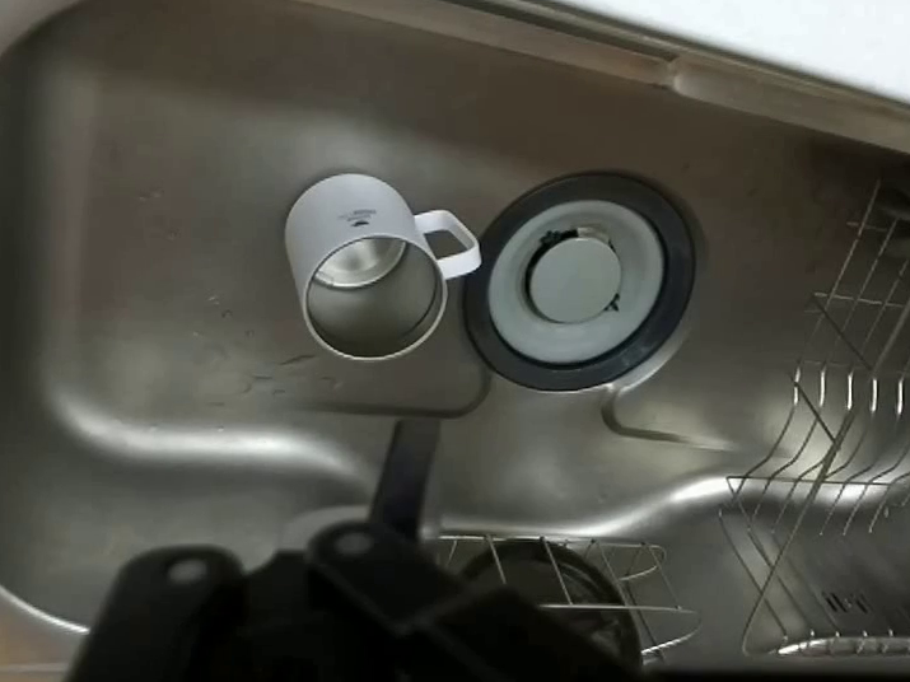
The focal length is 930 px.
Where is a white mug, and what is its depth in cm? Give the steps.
Location: (372, 275)
Edge pixels: (289, 212), (440, 316)
Size in the image = sqrt((440 - 289)^2 + (316 - 212)^2) = 183 px
Actual size ≈ 11.6 cm
Distance from the camera = focal length * actual size / size in the image = 930 * 11.6 / 183 = 59.0 cm
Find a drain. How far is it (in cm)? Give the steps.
Location: (575, 300)
Edge pixels: (469, 281), (691, 281)
Size in the image = 691 - 469 = 222 px
Actual size ≈ 18.0 cm
Distance from the camera = focal length * actual size / size in the image = 930 * 18.0 / 222 = 75.4 cm
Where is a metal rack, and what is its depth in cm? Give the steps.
Location: (892, 389)
Edge pixels: (855, 220), (857, 653)
Size in the image = sqrt((857 - 855)^2 + (653 - 220)^2) = 433 px
Actual size ≈ 33.7 cm
Distance from the camera = focal length * actual size / size in the image = 930 * 33.7 / 433 = 72.4 cm
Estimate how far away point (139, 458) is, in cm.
64.4
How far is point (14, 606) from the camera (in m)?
0.50
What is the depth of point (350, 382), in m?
0.69
